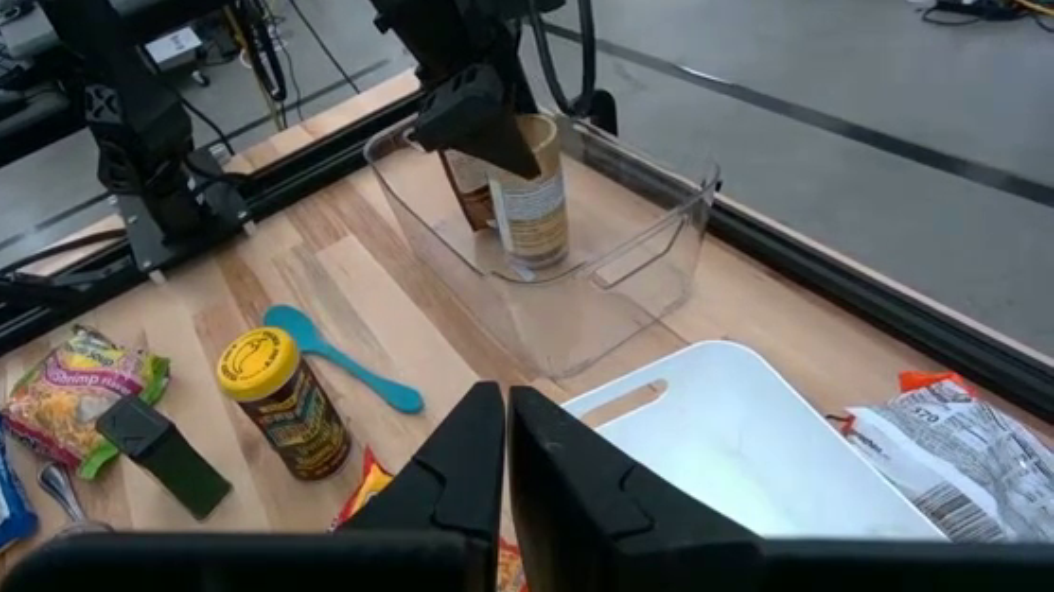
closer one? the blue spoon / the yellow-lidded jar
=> The yellow-lidded jar
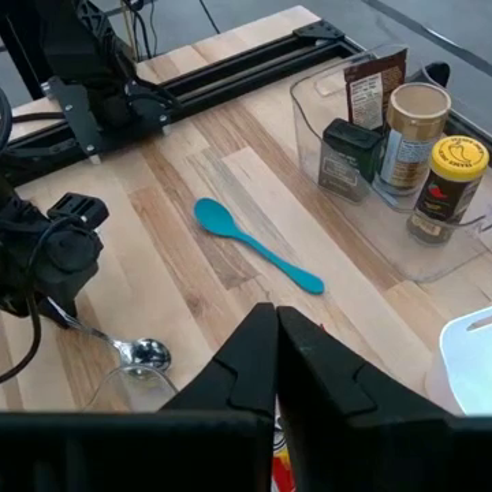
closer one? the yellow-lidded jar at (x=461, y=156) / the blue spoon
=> The yellow-lidded jar
